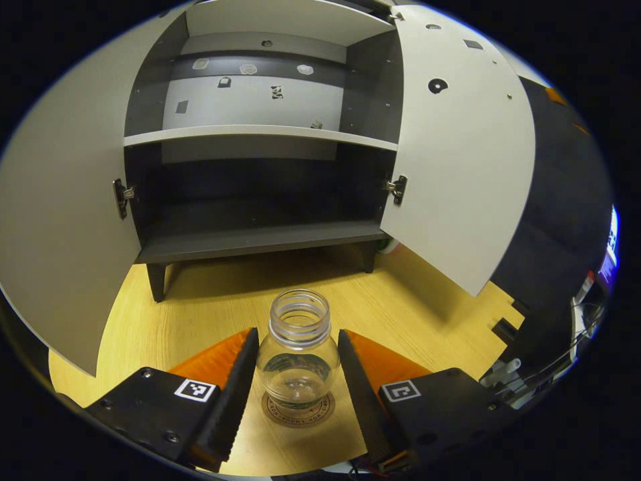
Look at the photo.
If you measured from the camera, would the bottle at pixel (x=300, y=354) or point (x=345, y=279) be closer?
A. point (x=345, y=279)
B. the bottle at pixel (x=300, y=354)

B

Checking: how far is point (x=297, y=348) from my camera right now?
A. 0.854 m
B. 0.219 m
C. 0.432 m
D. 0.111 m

D

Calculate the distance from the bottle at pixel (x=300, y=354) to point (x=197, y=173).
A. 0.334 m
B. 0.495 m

B

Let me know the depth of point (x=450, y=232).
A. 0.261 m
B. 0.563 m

A

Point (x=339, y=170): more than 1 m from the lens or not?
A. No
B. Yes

A

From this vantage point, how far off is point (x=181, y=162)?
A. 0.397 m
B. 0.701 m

A

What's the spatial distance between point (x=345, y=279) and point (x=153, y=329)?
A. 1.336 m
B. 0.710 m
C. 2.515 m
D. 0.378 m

D

